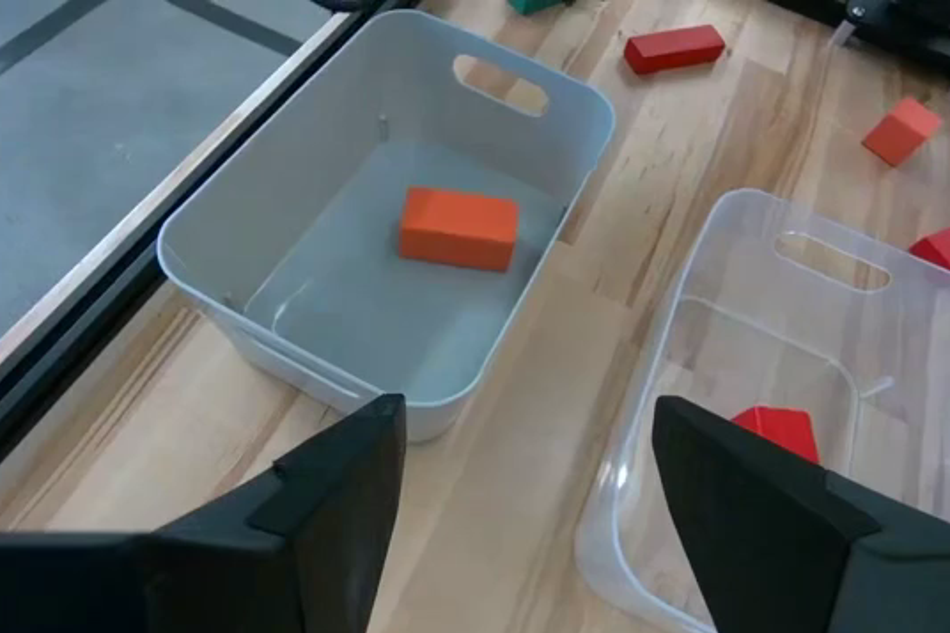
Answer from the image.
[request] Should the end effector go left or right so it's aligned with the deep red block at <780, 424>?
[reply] Looks like right.
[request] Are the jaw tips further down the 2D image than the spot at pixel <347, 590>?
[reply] No.
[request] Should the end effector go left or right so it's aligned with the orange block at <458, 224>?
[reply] Looks like left.
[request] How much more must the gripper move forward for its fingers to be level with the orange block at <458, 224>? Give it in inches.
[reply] 8.2 in along the approach axis.
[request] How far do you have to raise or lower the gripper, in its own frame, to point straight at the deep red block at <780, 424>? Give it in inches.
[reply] Move 3.3 in down.
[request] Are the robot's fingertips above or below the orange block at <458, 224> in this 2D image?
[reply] In the 2D image, the robot's fingertips are below the orange block at <458, 224>.
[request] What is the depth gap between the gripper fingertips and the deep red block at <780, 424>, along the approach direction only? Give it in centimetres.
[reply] 14.7 cm along the approach axis.
